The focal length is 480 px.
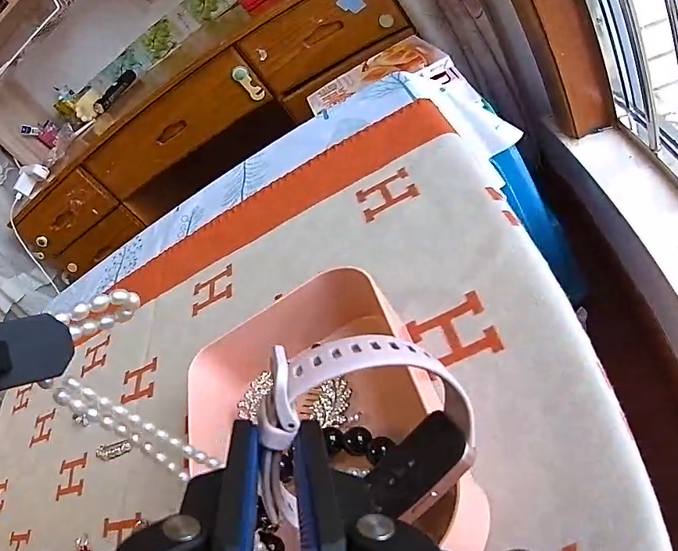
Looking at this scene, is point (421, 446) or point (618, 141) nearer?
point (421, 446)

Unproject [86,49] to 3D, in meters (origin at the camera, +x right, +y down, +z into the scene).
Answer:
(-0.813, -0.780, 1.314)

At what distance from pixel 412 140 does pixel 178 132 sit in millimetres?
802

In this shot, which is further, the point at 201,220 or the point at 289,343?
the point at 201,220

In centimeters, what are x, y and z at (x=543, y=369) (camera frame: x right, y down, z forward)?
(10.1, 4.4, 21.7)

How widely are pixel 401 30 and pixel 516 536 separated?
973 mm

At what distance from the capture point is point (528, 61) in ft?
2.737

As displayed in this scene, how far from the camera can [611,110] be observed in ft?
2.487

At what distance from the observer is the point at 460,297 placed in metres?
0.271

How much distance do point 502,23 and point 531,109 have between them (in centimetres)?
21.4

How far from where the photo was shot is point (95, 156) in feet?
3.450

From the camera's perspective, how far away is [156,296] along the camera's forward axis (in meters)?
0.471

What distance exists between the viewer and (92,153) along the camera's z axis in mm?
1044

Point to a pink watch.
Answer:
(374, 376)

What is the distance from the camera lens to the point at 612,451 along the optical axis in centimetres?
17.3

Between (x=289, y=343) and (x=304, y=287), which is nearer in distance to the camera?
(x=304, y=287)

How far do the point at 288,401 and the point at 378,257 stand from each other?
221 millimetres

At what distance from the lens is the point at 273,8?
0.862 meters
